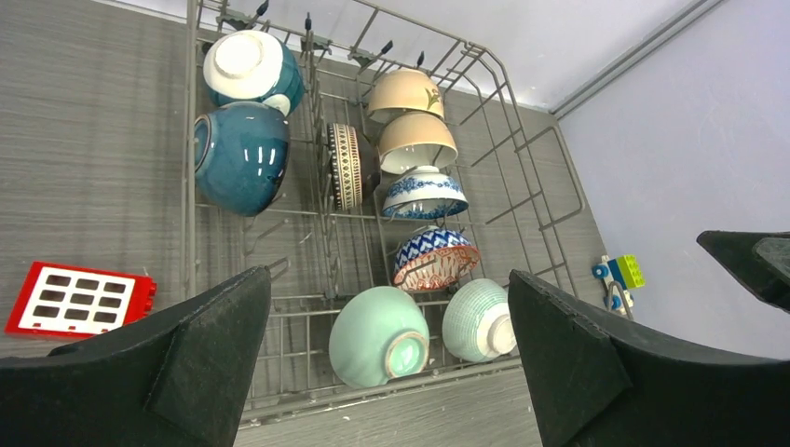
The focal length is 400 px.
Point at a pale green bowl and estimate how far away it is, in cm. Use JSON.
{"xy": [379, 330], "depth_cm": 41.3}
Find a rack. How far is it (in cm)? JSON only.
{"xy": [324, 247], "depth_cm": 49.2}
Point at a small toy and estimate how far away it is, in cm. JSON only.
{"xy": [77, 302], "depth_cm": 36.3}
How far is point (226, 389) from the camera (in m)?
0.109
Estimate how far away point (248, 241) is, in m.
0.496
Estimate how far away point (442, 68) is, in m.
0.786
